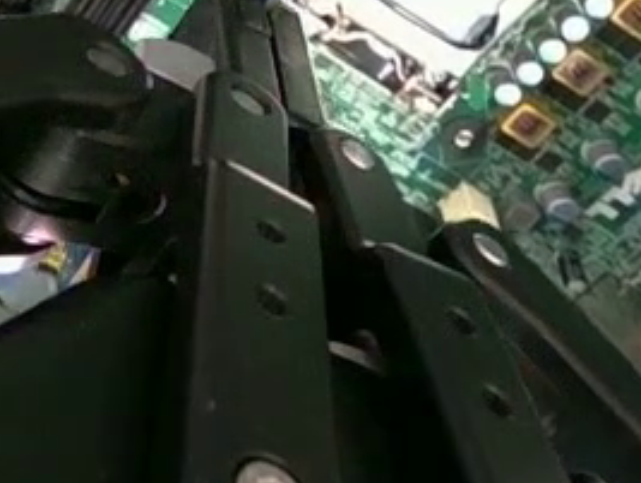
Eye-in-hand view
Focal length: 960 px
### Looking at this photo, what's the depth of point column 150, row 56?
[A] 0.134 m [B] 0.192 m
A

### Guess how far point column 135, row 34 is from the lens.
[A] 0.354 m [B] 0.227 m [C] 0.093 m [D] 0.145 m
B

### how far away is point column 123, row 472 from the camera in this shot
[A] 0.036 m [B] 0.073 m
B

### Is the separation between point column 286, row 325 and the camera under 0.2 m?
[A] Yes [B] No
A

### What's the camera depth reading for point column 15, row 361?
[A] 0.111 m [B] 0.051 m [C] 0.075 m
C

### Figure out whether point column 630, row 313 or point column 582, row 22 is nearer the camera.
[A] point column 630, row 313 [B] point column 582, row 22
B

